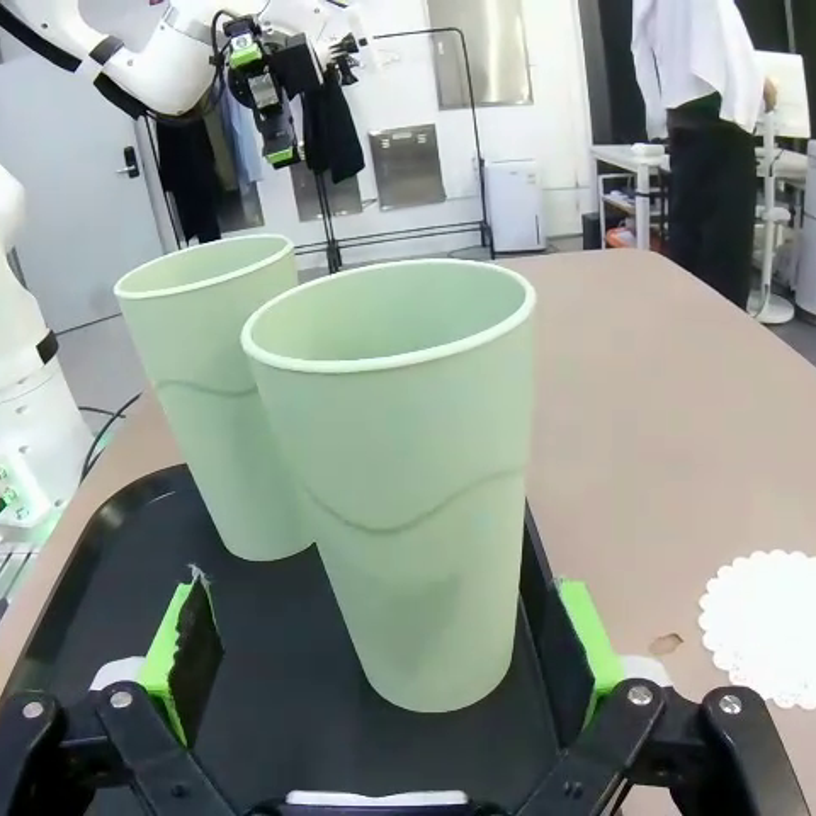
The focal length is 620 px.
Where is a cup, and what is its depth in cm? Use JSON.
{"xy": [393, 366], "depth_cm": 14.2}
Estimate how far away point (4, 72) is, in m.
3.115
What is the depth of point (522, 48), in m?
3.235
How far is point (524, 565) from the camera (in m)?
0.286
